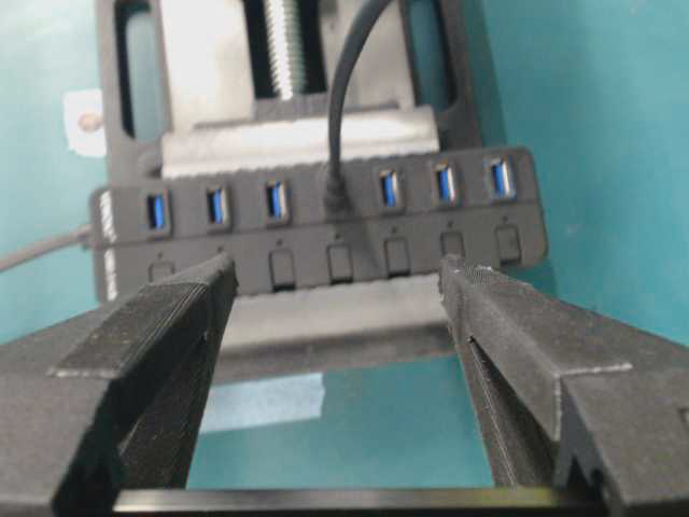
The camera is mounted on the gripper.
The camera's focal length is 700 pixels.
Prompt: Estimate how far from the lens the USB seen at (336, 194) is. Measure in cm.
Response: 24.2 cm

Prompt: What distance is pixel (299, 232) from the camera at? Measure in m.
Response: 0.251 m

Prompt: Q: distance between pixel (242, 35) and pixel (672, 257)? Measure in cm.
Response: 21.5 cm

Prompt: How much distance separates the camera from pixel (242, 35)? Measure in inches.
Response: 11.3 in

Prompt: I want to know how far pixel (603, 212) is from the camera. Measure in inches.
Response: 12.6 in

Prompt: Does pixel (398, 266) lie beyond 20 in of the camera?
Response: Nope

